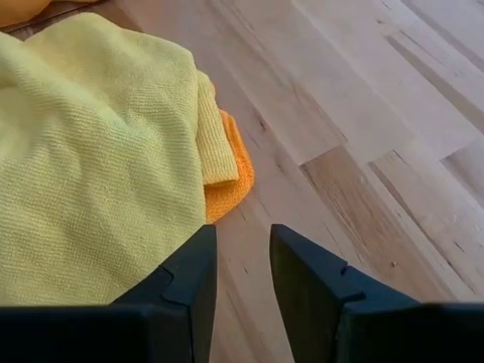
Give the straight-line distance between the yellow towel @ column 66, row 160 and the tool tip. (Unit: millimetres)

Around 116 mm

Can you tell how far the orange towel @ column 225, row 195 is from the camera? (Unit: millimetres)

Around 203 mm

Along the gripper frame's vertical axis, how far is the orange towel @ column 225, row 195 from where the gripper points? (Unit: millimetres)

Down: 23 mm

